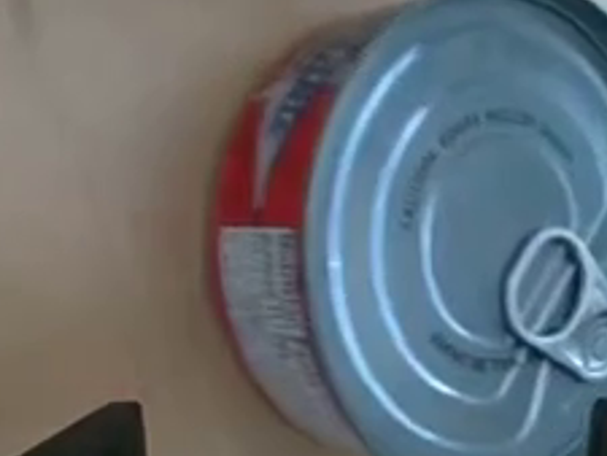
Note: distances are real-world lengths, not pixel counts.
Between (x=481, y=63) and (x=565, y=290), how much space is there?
0.042m

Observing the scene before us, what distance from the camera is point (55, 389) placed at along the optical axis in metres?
0.141

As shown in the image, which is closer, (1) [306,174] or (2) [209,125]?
(1) [306,174]

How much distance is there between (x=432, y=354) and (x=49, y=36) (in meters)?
0.078

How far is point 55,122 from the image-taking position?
14.1 centimetres

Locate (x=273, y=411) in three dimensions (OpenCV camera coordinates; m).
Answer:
(-0.006, 0.034, 0.162)

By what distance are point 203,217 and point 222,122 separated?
0.055ft

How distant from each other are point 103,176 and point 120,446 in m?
0.061

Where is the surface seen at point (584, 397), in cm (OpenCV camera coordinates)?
(5.1, 3.1, 15.9)

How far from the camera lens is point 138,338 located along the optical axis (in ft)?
0.486

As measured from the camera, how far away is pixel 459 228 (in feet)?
0.465

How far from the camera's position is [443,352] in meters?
0.142

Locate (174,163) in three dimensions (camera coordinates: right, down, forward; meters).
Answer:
(-0.022, -0.011, 0.151)

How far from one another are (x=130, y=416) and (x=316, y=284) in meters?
0.037

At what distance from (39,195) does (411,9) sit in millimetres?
64

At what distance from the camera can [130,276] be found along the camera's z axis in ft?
0.484

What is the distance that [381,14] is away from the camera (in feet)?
0.469

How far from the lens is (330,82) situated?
0.445 ft

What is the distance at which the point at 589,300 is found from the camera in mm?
155
